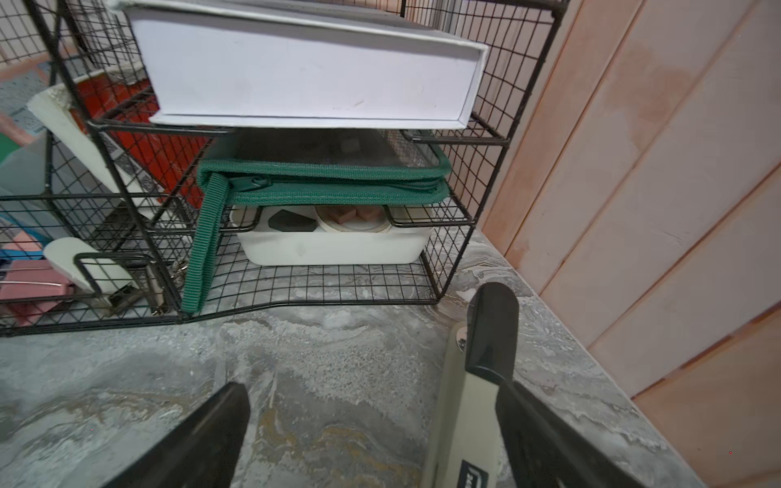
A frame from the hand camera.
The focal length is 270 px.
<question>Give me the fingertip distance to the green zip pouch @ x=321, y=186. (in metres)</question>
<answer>0.139 m</answer>
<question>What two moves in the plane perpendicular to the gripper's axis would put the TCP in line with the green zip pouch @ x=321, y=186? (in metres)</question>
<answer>Left: 0.042 m and up: 0.033 m</answer>
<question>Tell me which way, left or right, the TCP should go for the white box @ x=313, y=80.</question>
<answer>Left</answer>
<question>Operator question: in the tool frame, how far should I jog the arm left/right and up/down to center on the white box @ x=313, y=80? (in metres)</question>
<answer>Left: 0.034 m and up: 0.094 m</answer>
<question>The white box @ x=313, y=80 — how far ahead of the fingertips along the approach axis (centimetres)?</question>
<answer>9.5 cm</answer>
